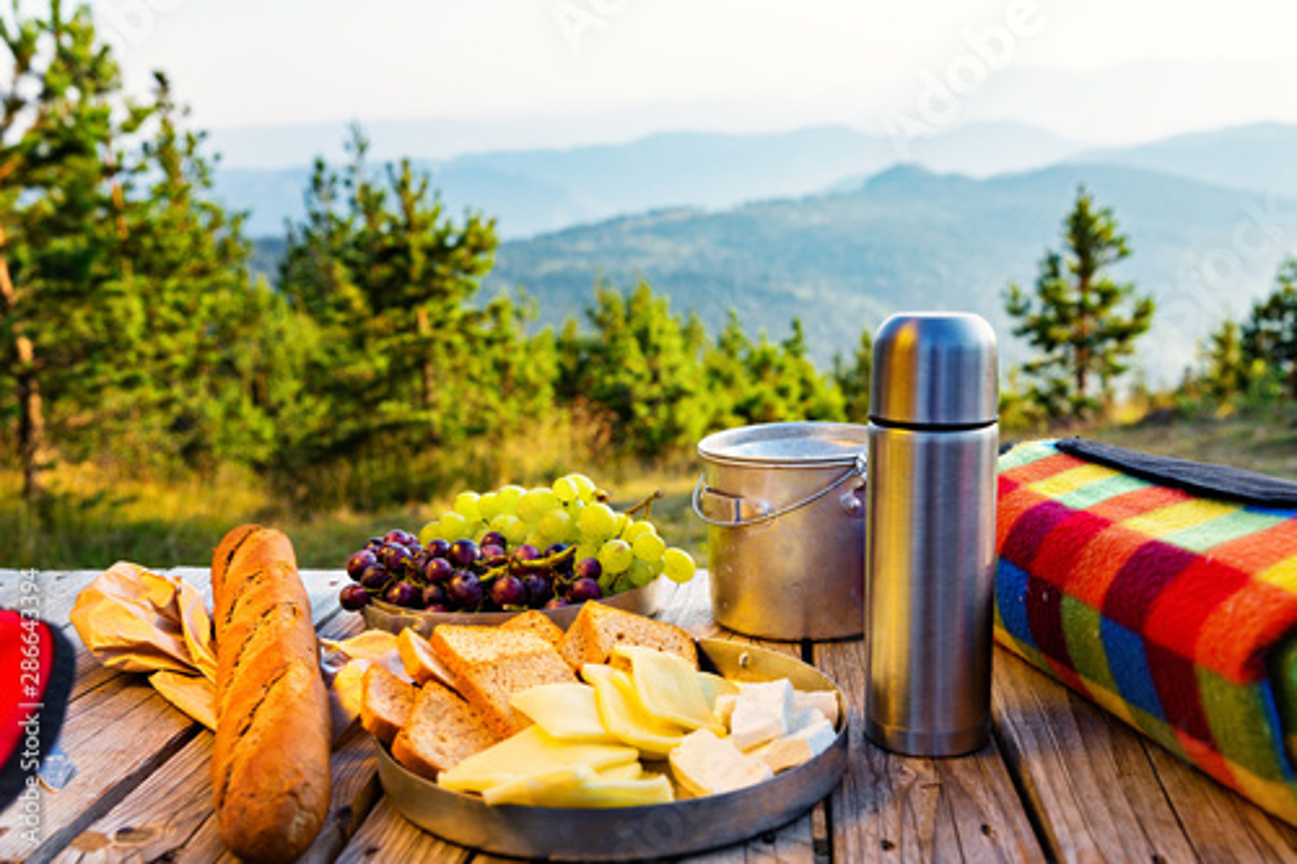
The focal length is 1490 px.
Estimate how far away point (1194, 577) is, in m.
0.781
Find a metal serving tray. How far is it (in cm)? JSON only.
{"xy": [634, 821], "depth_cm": 70.4}
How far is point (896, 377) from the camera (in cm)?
76.9
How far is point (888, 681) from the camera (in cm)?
81.4
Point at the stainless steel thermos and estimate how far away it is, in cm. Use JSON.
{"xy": [932, 533], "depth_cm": 78.5}
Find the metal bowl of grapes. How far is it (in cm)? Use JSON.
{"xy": [514, 561], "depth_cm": 99.6}
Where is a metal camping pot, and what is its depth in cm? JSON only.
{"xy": [784, 528], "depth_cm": 97.5}
